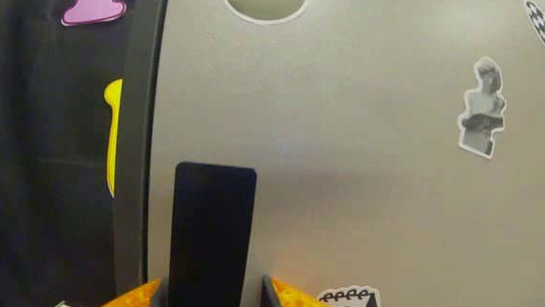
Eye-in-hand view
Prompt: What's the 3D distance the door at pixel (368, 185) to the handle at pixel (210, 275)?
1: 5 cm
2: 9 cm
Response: 2

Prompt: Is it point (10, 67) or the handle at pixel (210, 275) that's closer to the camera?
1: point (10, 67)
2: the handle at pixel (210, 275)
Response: 2

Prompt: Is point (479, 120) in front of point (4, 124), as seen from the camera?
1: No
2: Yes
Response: 2

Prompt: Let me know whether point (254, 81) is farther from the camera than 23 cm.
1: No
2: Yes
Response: 1

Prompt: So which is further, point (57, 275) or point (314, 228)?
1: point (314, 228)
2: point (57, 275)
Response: 2

